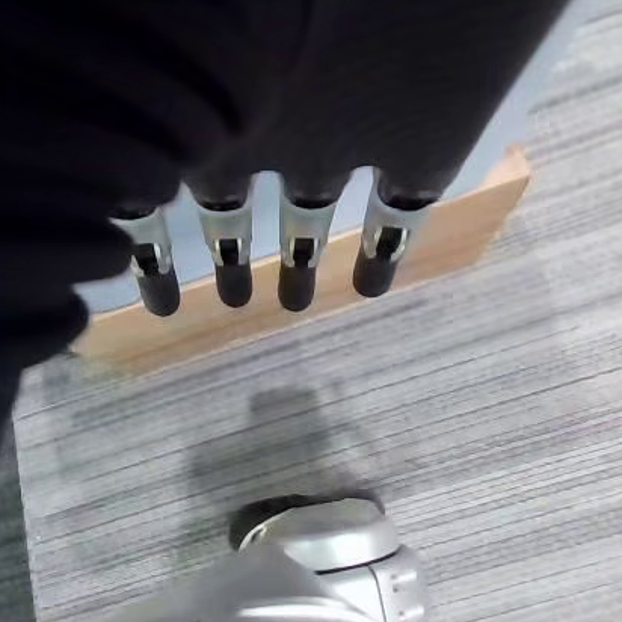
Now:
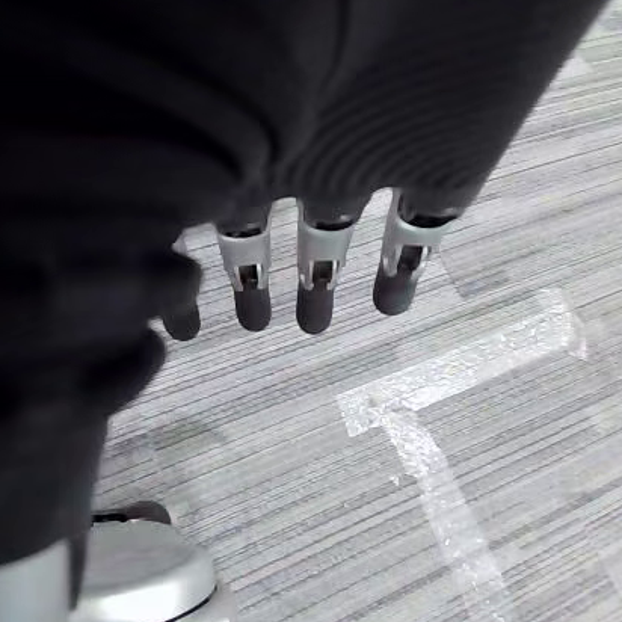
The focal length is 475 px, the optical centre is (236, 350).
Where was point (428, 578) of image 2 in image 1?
out of view
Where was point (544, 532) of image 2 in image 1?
out of view
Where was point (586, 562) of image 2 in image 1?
out of view
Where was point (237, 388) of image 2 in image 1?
[498, 543]
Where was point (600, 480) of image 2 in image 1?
out of view
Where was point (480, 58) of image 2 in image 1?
on the gripper
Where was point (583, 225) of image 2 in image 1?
out of view
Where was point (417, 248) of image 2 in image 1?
on the gripper
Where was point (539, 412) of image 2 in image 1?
out of view
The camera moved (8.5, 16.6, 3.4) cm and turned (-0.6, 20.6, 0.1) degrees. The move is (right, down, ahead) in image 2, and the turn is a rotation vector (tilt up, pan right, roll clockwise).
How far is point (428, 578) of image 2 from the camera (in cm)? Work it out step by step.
Same point in image 1: out of view, so can't triangulate
Depth ≈ 57.6 cm
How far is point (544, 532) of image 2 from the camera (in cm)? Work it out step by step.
Same point in image 1: out of view, so can't triangulate
Depth ≈ 60.8 cm
